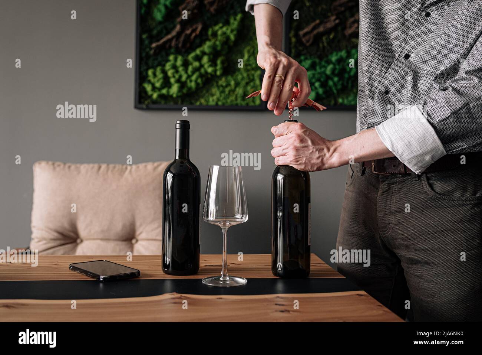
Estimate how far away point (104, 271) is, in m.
0.86
